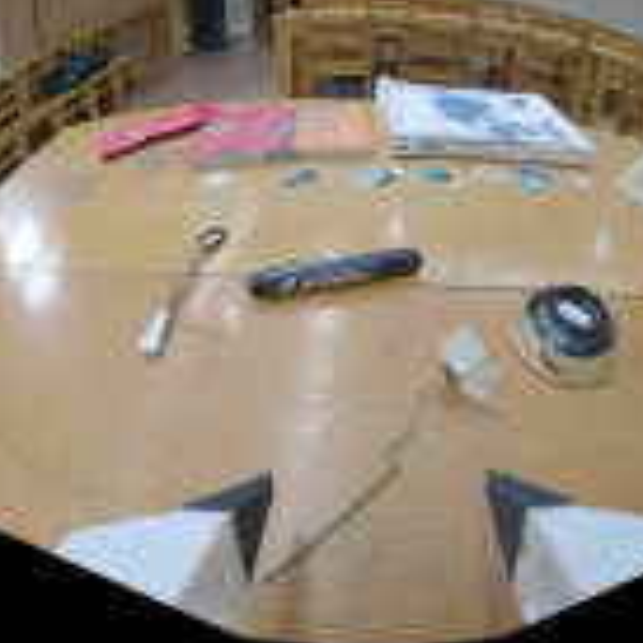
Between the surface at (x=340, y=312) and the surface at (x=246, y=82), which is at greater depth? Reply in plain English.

Ranking the surface at (x=340, y=312) and the surface at (x=246, y=82) by depth, the farther comes out as the surface at (x=246, y=82).

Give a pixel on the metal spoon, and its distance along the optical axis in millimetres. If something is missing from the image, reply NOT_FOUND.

(x=180, y=288), 321 millimeters

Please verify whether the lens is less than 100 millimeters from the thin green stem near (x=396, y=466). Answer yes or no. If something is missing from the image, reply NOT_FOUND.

no

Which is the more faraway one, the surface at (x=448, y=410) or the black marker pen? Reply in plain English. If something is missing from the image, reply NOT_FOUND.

When the surface at (x=448, y=410) and the black marker pen are compared by camera distance, the farther is the black marker pen.

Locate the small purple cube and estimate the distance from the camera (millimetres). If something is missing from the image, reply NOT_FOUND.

NOT_FOUND

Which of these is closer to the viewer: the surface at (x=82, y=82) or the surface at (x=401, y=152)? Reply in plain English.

Weighing the surface at (x=82, y=82) against the surface at (x=401, y=152) for camera distance, the nearer is the surface at (x=401, y=152).

